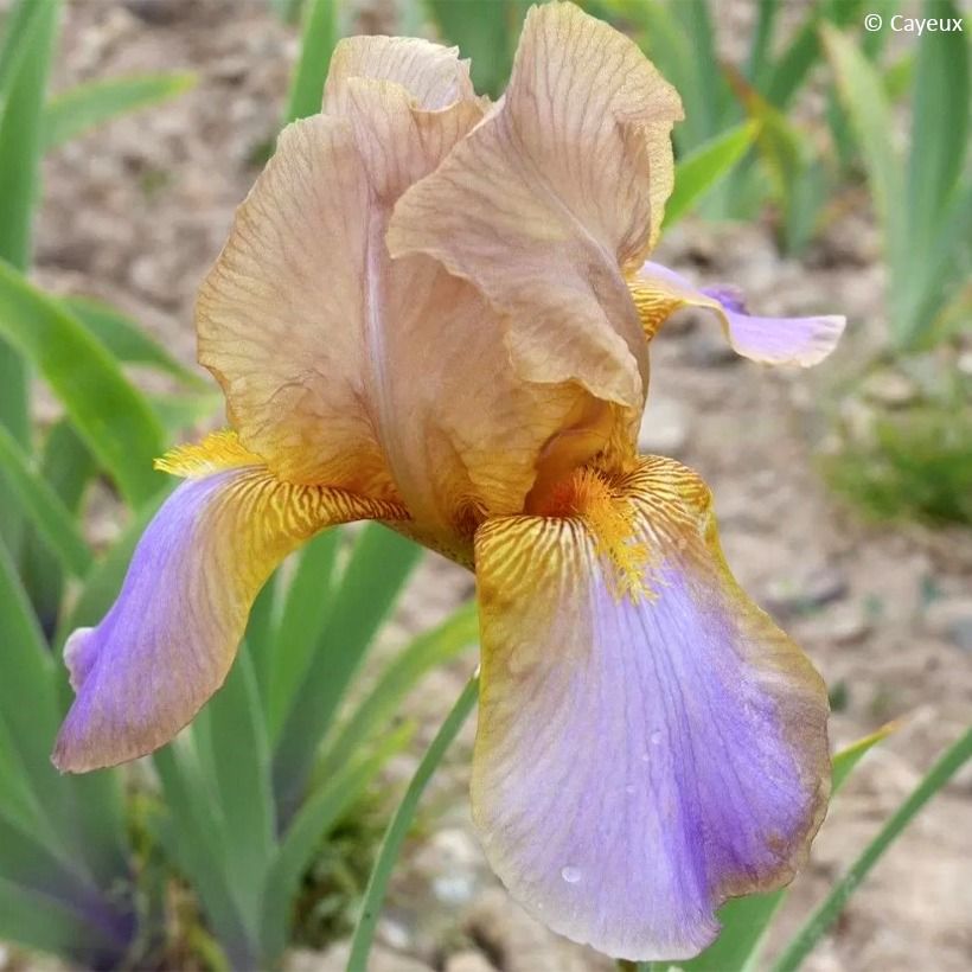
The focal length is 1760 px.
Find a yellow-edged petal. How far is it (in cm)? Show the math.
Pixel: (189, 600)
Endpoints: (65, 771), (274, 477)
Size in the image = √((274 − 65)² + (771 − 477)²) = 361 px
Actual size ≈ 6.3 cm
Distance = focal length × actual size ÷ size in the image = 1760 × 6.3 ÷ 361 = 30.7 cm
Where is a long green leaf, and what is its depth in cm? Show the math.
Pixel: (340, 652)
Endpoints: (281, 816), (392, 534)
Size in the image = √((392 − 281)² + (816 − 534)²) = 303 px
Actual size ≈ 6.8 cm
Distance = focal length × actual size ÷ size in the image = 1760 × 6.8 ÷ 303 = 39.5 cm
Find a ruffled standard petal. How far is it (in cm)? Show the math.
Pixel: (369, 312)
Endpoints: (340, 45), (422, 539)
Size in the image = √((422 − 340)² + (539 − 45)²) = 501 px
Actual size ≈ 8.5 cm
Distance = focal length × actual size ÷ size in the image = 1760 × 8.5 ÷ 501 = 29.9 cm
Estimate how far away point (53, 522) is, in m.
0.40
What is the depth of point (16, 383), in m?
0.42
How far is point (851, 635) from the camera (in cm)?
53.6
